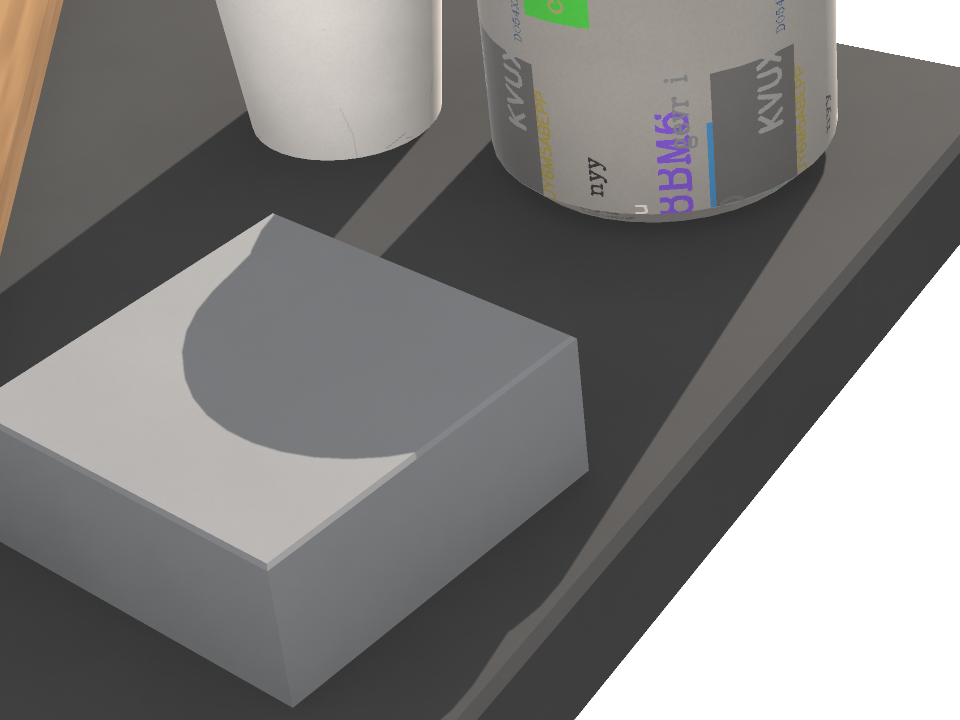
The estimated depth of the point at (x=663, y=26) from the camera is 55 cm.
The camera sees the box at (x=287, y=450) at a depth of 47 cm.
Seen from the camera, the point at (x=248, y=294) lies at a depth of 51 cm.
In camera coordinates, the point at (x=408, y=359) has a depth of 49 cm.
